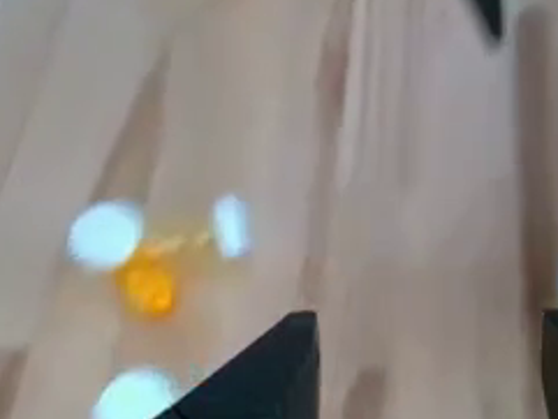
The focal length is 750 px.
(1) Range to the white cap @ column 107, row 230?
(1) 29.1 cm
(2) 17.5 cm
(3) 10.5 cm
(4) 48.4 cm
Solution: (1)
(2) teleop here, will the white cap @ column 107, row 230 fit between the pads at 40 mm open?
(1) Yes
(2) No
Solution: (1)
